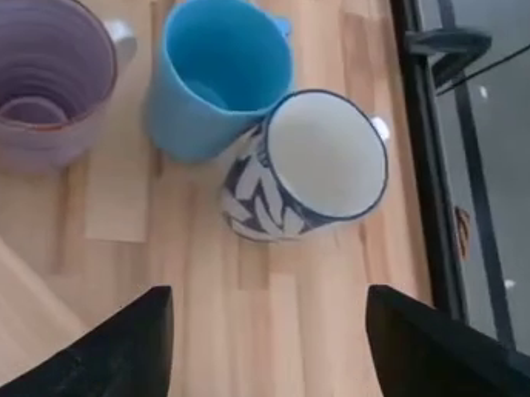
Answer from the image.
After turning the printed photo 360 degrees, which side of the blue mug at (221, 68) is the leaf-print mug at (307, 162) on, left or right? Right
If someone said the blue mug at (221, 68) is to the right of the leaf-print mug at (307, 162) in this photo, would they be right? No
